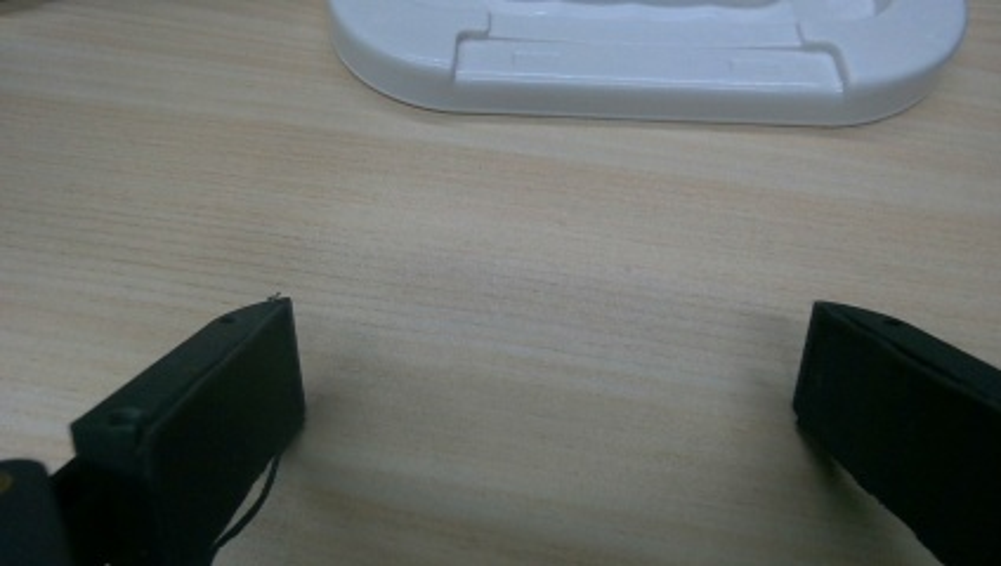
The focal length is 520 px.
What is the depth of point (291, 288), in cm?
10.9
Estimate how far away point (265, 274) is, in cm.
11.0
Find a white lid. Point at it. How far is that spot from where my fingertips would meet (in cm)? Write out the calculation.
Where the fingertips would meet: at (540, 312), depth ~ 11.2 cm
White lid: at (773, 62), depth ~ 12.5 cm
Ahead = object depth - fingertip depth = 12.5 - 11.2 = 1.3 cm
Right of the fingertips ~ 5.8 cm
Down from the fingertips ~ -6.1 cm
Distance = sqrt(ahead**2 + right**2 + down**2) = sqrt(1.3**2 + 5.8**2 + (-6.1)**2) = 8.5 cm
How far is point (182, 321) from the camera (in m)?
0.105
